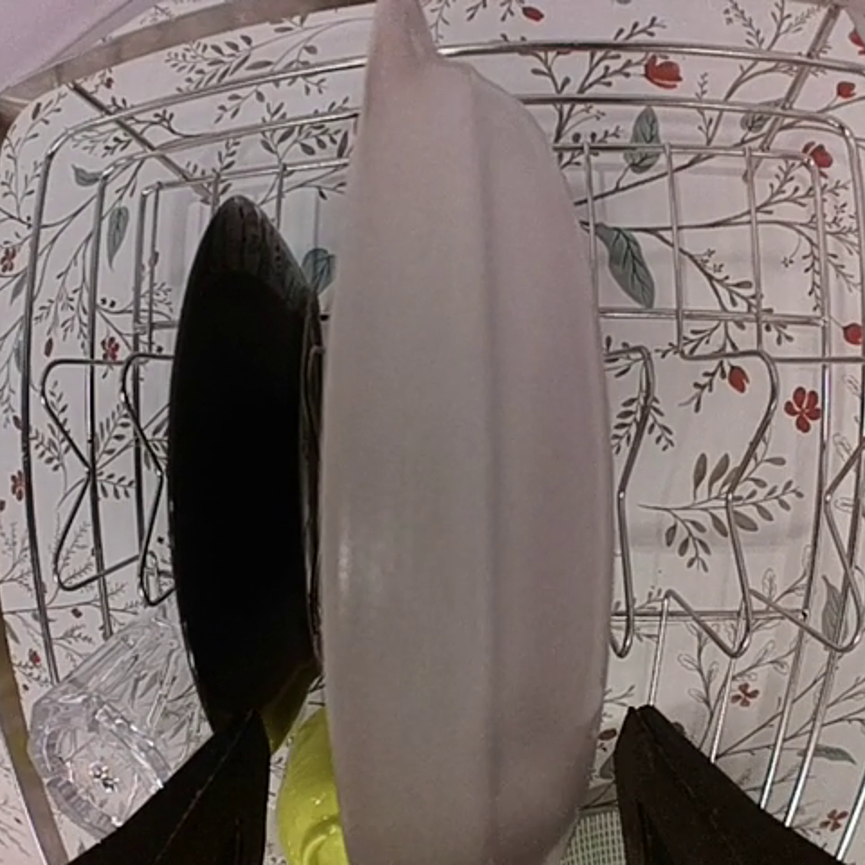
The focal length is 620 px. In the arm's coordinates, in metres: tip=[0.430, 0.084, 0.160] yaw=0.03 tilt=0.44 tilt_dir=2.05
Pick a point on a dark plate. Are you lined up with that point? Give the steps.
Dark plate: at (242, 469)
Spot straight below the gripper: (515, 541)
Error right in the picture ≈ -0.037 m
Error up in the picture ≈ 0.045 m
Picture right, in the arm's axes = (cos(yaw), sin(yaw)) = (cos(0.03), sin(0.03)) = (1.000, 0.030)
Picture up, in the arm's axes = (-sin(yaw), cos(yaw)) = (-0.030, 1.000)
Move = error right × picture right + error up × picture up = -0.037 × (1.000, 0.030) + 0.045 × (-0.030, 1.000) = (-0.038, 0.044) m
New position = tip + move = (0.430, 0.084) + (-0.038, 0.044) = (0.392, 0.128) m
Distance to move = √((-0.038)² + 0.044²) = 0.058 m
Lined up (within 0.02 m)? 0.058 ≥ 0.02, so no
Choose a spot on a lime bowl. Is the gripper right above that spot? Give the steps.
Lime bowl: at (314, 811)
Spot straight below the gripper: (515, 541)
Error right in the picture ≈ -0.065 m
Error up in the picture ≈ -0.090 m
Picture right, in the arm's axes = (cos(yaw), sin(yaw)) = (cos(0.03), sin(0.03)) = (1.000, 0.030)
Picture up, in the arm's axes = (-sin(yaw), cos(yaw)) = (-0.030, 1.000)
Move = error right × picture right + error up × picture up = -0.065 × (1.000, 0.030) + (-0.090) × (-0.030, 1.000) = (-0.062, -0.092) m
New position = tip + move = (0.430, 0.084) + (-0.062, -0.092) = (0.368, -0.008) m
Distance to move = √((-0.062)² + (-0.092)²) = 0.111 m
Lined up (within 0.02 m)? 0.111 ≥ 0.02, so no
